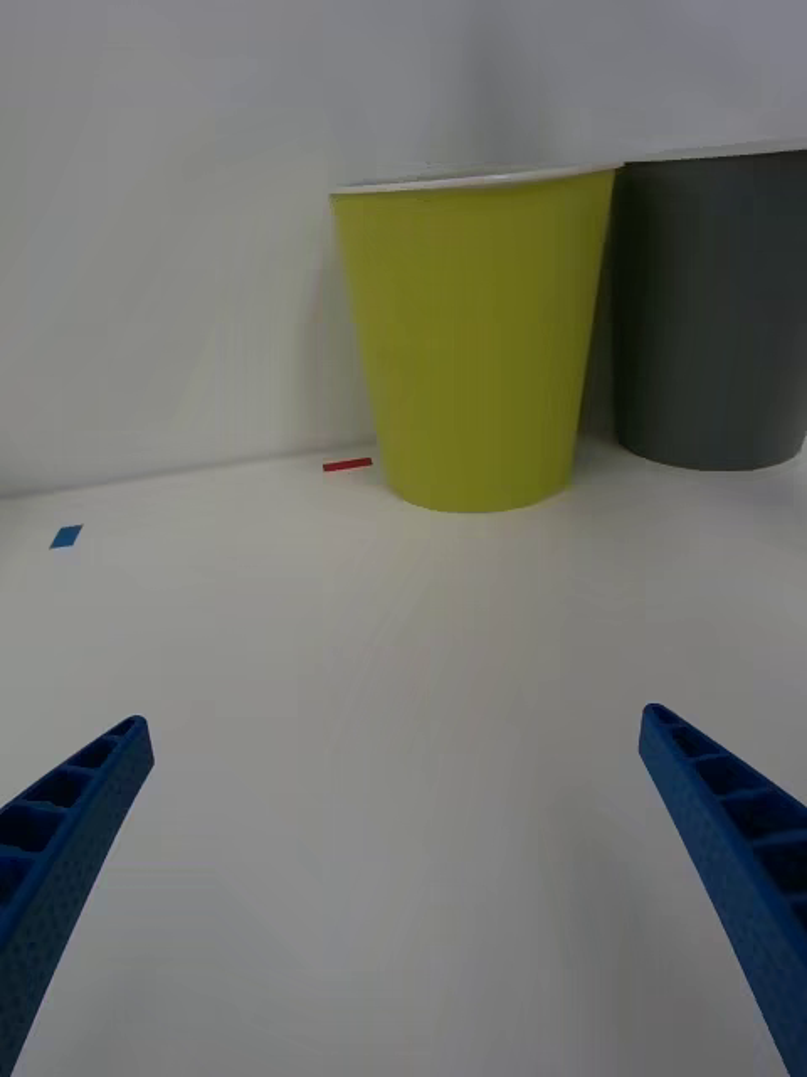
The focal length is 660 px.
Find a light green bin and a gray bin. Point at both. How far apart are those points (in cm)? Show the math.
Light green bin: pixel (481, 337), depth ≈ 43.2 cm
Gray bin: pixel (715, 312), depth ≈ 47.2 cm
Difference across the image ≈ 17.6 cm
Depth difference = 47.2 − 43.2 = 4.0 cm
Straight-line distance = √(difference across the image² + depth difference²) = √(17.6² + 4.0²) = 18.0 cm
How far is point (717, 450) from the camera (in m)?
0.536
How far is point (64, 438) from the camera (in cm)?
60.6
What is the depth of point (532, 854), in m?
0.258
